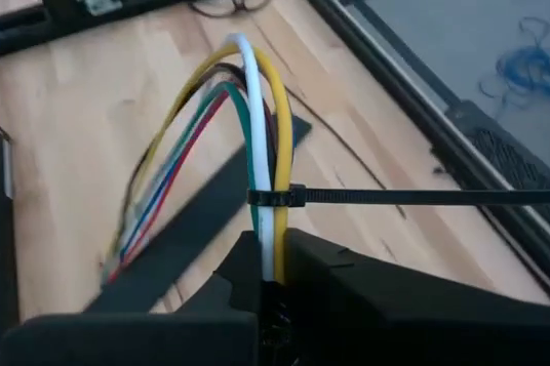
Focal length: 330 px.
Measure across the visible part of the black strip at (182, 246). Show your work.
True span ≈ 4.7 cm
Opposite edges: (164, 229), (194, 258)
Span in pixels = √((194 - 164)² + (258 - 229)²) = 42 px
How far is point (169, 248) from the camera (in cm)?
35.4
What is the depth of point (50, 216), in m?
0.382
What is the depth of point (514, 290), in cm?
32.2
